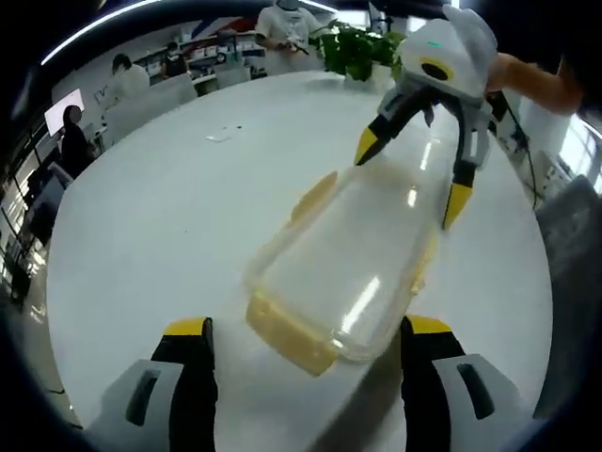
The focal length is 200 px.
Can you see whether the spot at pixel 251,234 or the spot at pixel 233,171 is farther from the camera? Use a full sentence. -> Comparing the spot at pixel 251,234 with the spot at pixel 233,171, the object at greater depth is the spot at pixel 233,171.
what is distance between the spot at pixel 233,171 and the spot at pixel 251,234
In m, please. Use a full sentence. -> Measured point to point, the spot at pixel 233,171 and the spot at pixel 251,234 are 0.109 m apart.
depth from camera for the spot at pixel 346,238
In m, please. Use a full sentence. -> The camera sees the spot at pixel 346,238 at a depth of 0.165 m.
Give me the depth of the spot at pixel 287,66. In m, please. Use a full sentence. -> The estimated depth of the spot at pixel 287,66 from the camera is 1.112 m.
